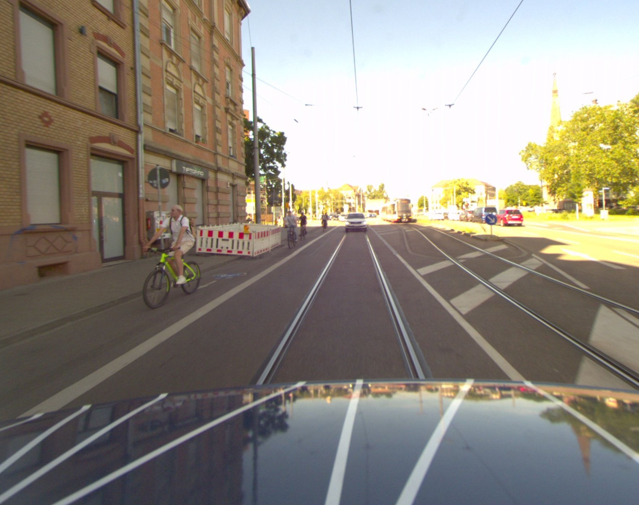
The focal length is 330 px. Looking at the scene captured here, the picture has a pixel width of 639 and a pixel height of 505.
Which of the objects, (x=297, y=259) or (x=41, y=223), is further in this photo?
(x=297, y=259)

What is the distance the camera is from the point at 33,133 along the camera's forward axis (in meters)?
8.44

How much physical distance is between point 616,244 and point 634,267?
7.31 metres

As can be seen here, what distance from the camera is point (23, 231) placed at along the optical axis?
8.37m

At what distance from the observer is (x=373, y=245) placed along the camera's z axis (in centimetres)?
1597

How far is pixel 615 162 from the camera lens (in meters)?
39.6

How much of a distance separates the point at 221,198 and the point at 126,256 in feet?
24.2

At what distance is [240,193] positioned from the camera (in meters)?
21.1

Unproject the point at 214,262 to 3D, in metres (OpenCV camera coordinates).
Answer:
(-3.64, 0.28, 12.47)

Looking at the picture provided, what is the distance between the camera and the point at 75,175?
380 inches

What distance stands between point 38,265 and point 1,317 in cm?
277

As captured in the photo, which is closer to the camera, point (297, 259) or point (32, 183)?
point (32, 183)

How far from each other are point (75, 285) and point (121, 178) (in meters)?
4.30

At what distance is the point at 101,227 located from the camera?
1107cm

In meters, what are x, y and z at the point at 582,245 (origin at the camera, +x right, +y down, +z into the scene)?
(11.59, -0.27, 12.94)

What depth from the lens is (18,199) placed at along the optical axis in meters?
8.20

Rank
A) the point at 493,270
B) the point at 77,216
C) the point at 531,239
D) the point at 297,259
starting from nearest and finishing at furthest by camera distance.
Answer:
the point at 493,270 < the point at 77,216 < the point at 297,259 < the point at 531,239

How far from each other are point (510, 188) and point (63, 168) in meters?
74.4

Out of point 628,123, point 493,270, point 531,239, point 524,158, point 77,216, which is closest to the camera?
point 493,270

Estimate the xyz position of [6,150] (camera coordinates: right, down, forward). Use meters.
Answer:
(-6.73, -2.30, 7.90)

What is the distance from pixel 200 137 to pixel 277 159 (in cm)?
1469

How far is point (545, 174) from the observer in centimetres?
5540
